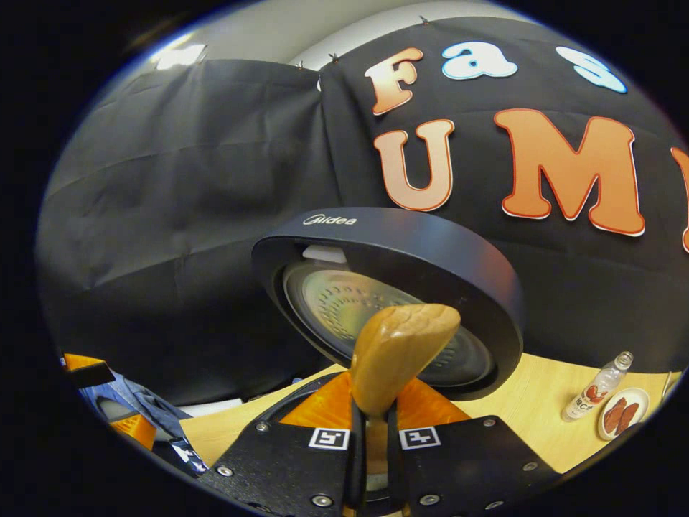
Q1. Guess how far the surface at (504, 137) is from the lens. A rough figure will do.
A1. 37 centimetres

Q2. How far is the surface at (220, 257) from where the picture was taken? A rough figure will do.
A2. 80 centimetres

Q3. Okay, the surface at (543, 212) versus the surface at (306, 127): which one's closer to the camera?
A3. the surface at (543, 212)

